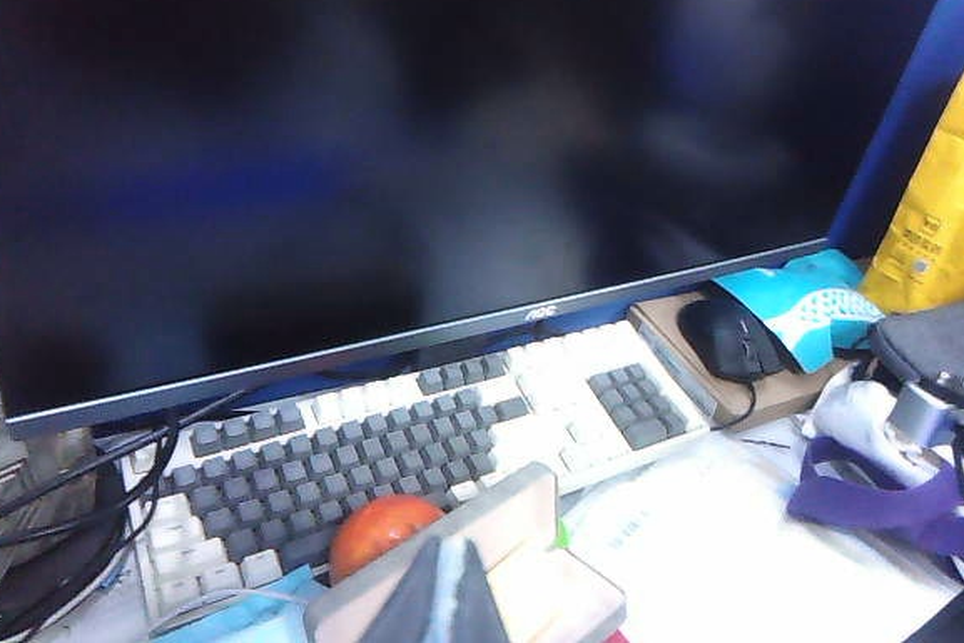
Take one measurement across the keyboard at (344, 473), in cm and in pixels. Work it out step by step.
Physical size ≈ 42.7 cm
Edges: (148, 530), (671, 380)
Size in the image = √((671 − 148)² + (530 − 380)²) = 544 px
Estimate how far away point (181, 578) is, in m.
0.465
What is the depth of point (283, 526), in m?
0.501
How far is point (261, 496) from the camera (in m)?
0.518
